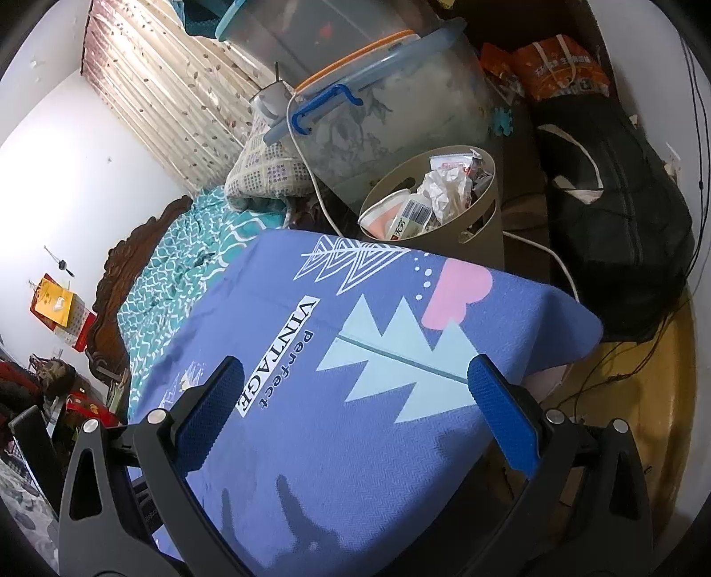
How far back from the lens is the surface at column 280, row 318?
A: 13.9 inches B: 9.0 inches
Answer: A
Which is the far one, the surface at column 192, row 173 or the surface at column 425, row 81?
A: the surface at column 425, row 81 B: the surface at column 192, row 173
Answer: B
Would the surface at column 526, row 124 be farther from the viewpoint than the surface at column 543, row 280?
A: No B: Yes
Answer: B
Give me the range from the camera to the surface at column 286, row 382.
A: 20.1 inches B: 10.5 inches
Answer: B
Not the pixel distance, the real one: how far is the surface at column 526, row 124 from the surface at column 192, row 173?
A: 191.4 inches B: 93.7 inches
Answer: B
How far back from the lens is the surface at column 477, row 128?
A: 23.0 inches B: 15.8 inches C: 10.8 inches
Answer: B
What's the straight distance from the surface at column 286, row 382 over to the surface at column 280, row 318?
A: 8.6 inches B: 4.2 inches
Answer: B
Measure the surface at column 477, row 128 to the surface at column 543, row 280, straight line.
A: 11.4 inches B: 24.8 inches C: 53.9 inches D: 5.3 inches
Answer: A
